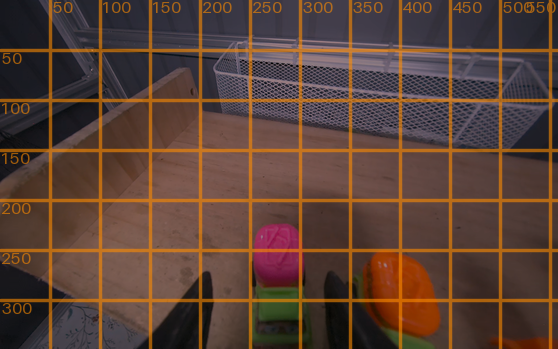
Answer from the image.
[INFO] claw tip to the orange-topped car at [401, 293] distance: 5.7 centimeters
